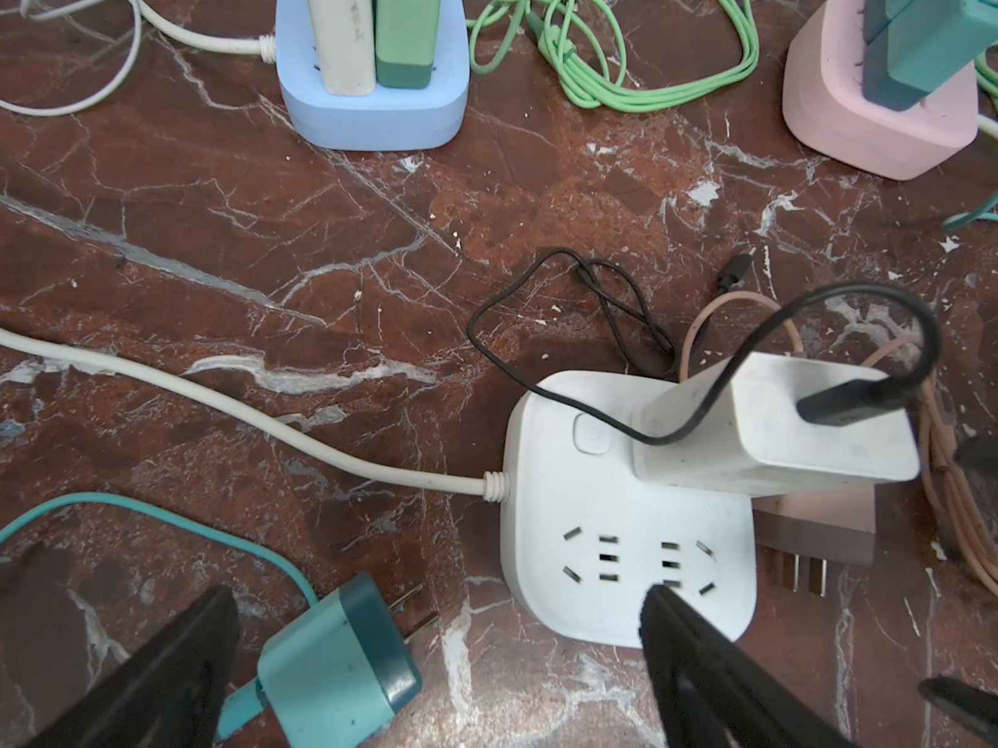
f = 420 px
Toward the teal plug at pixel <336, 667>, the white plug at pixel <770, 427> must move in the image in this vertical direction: down.
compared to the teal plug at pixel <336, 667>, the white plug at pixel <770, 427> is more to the right in this shot.
